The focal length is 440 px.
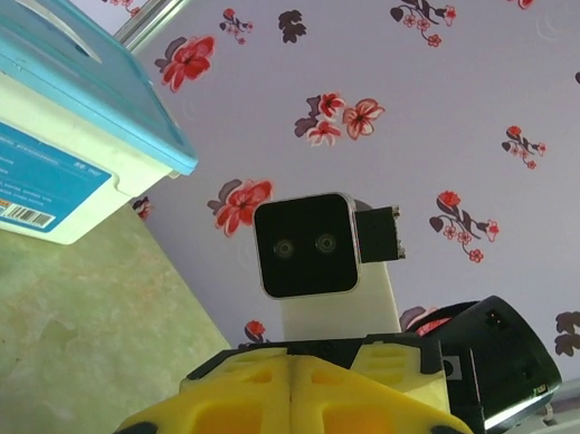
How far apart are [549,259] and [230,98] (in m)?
0.562

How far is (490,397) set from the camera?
0.215 m

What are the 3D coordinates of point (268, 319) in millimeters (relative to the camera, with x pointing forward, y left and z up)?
(727, 35, -170)

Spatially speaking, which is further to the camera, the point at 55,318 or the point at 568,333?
the point at 568,333

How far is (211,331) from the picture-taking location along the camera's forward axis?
0.649 m

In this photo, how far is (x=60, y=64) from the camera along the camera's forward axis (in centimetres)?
34.2

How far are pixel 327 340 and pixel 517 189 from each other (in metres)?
0.583

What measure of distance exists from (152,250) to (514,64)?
2.029 ft

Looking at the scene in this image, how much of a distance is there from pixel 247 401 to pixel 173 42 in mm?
814

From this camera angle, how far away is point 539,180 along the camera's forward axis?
2.121 ft

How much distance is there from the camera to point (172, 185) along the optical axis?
774mm

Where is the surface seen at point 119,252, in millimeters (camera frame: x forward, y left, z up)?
(589, 231, -48)

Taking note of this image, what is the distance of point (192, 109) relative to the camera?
769 millimetres

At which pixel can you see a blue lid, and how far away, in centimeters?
(63, 82), 32.6 centimeters

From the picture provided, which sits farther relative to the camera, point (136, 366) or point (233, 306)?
point (233, 306)

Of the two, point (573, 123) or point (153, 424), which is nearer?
point (153, 424)

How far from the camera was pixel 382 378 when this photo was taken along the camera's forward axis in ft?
0.380

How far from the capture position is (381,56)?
27.69 inches
